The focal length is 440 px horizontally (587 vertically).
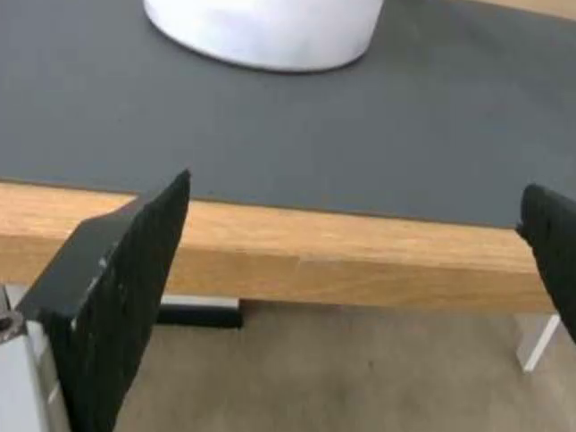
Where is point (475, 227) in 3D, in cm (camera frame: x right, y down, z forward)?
(10.2, 0.5, 22.9)

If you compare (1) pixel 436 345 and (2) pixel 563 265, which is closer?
(2) pixel 563 265

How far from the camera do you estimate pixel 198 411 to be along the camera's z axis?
1025 mm

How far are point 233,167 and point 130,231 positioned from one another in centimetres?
13.8

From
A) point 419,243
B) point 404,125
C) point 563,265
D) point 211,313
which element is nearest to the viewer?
point 563,265

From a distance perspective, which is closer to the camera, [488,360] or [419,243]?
[419,243]

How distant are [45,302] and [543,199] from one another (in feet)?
0.40

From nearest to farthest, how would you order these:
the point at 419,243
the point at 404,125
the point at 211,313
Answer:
the point at 419,243
the point at 404,125
the point at 211,313

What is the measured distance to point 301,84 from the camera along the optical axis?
0.31m

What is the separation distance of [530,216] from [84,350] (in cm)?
11.6

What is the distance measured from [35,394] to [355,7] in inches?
11.45

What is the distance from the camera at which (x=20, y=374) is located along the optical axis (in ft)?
0.23

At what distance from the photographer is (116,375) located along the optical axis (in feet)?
0.30

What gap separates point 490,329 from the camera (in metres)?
1.30

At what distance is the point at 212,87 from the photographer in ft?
0.95

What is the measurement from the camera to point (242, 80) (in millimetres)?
300

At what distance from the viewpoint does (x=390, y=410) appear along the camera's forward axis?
3.538 ft

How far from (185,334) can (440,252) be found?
40.73 inches

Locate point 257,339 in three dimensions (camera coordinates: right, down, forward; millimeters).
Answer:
(-78, 247, 1176)

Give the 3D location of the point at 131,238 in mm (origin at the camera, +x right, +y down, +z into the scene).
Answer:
(-34, 4, 98)

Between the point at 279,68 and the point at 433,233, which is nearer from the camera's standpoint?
the point at 433,233

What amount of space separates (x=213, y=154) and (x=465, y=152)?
163 mm

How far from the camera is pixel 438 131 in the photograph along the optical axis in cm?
29.3
